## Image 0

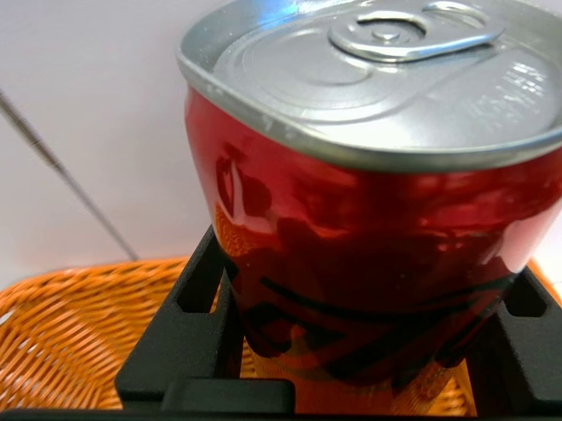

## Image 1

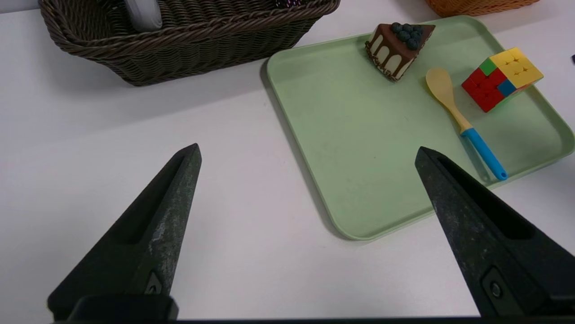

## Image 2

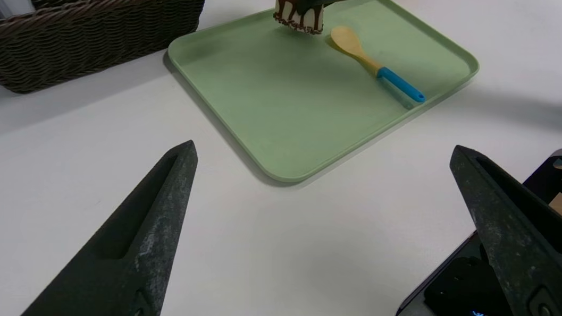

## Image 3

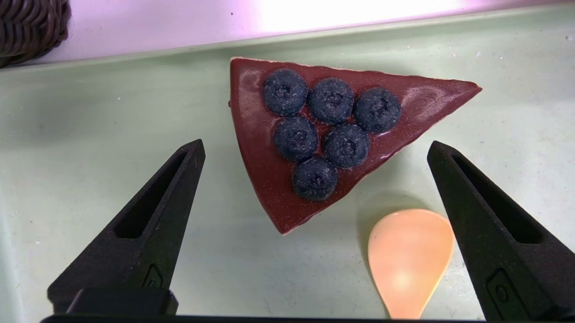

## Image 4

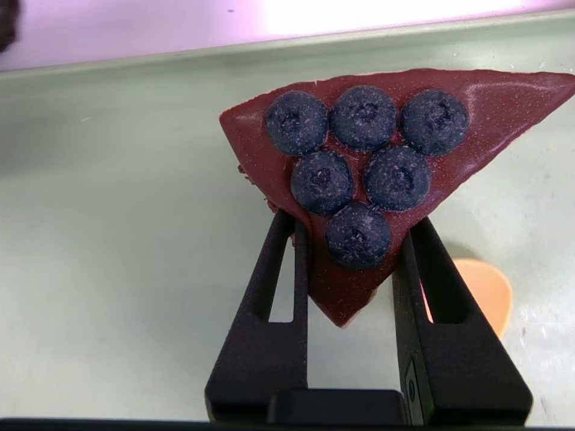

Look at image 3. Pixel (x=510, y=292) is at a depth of 6.8 centimeters.
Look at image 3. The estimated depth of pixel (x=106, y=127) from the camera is 15.9 centimeters.
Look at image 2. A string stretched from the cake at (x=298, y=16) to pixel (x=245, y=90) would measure 12.2 centimeters.
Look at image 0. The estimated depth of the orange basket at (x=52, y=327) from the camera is 22.9 centimeters.
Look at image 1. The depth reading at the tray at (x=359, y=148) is 36.0 centimeters.
